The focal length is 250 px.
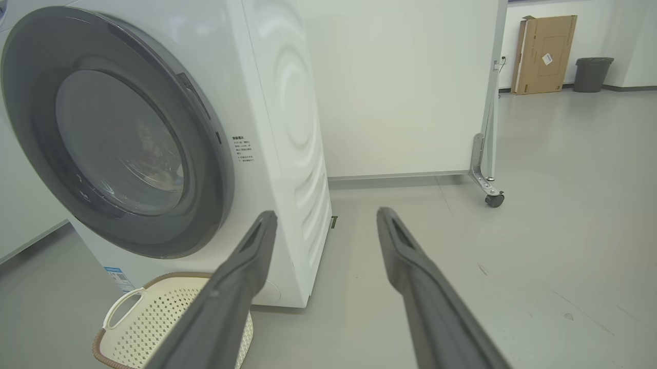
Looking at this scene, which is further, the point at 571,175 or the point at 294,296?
the point at 571,175

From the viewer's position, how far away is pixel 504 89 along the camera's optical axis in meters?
2.569

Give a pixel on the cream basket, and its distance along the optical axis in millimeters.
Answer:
(148, 328), 583 millimeters

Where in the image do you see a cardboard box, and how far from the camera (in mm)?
[543,54], 2355 mm

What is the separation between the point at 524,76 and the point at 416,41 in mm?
2367

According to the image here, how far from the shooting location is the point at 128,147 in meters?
0.548

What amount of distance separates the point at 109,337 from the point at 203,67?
0.564 metres

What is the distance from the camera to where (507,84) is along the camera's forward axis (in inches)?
99.90

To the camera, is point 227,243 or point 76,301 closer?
point 227,243

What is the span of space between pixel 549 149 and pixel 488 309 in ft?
3.778

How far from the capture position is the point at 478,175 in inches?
40.14

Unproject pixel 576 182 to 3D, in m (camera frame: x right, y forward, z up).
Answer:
(1.003, 0.989, 0.005)

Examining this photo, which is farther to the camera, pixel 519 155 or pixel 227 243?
pixel 519 155

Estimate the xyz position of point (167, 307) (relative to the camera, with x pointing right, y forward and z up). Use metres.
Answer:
(-0.400, 0.623, -0.310)

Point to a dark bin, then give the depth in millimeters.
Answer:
(593, 75), 2256 millimeters

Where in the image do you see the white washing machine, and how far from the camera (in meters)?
[287,128], 0.526 meters

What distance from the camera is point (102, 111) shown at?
488 millimetres

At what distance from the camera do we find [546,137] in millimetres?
1427

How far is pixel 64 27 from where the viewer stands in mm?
347

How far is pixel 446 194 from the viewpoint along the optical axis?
1.048 metres

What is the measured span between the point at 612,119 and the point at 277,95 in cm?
225.4
